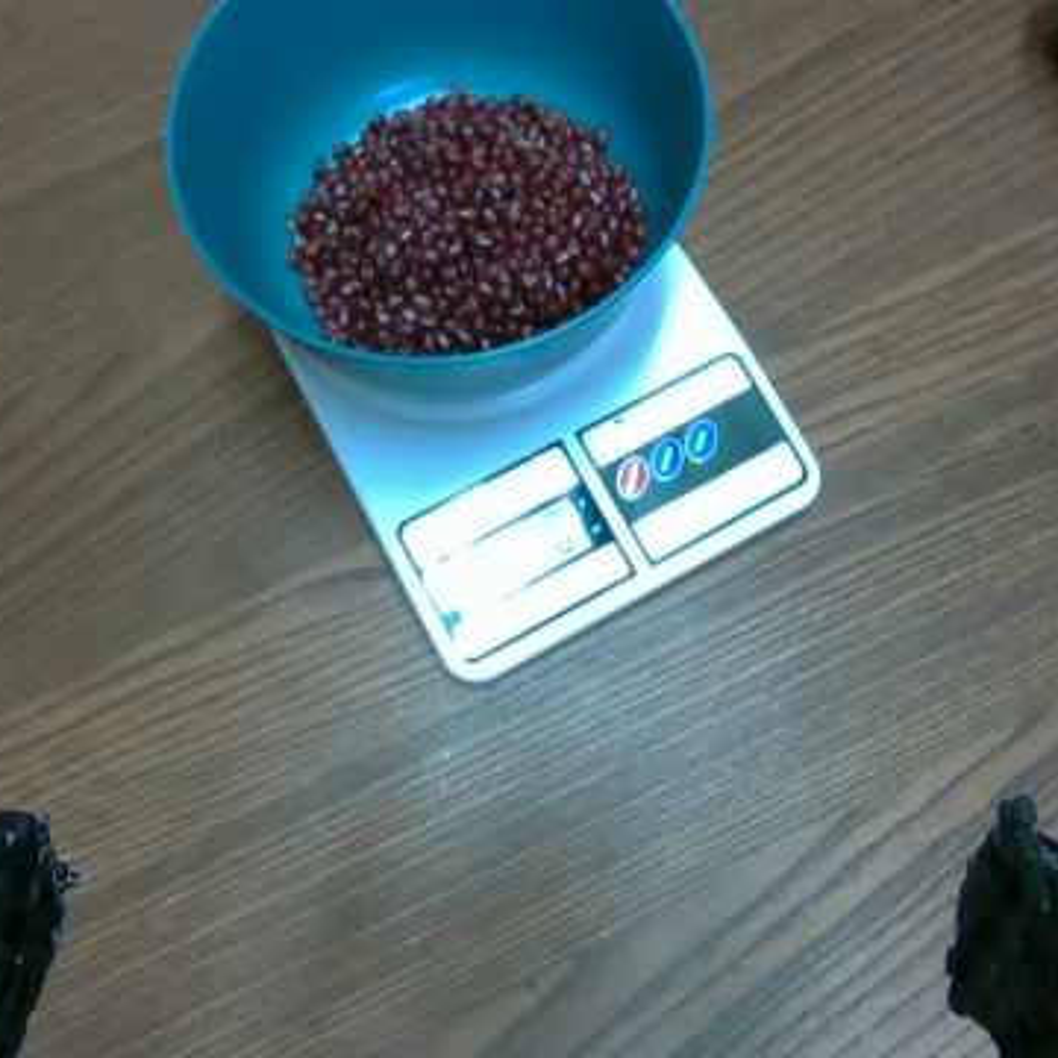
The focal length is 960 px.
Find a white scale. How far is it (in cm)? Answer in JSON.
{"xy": [556, 489], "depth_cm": 34.4}
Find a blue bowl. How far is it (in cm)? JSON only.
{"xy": [301, 63], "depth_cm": 33.4}
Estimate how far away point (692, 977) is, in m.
0.317
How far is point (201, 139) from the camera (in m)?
0.304
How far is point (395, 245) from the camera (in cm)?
33.6
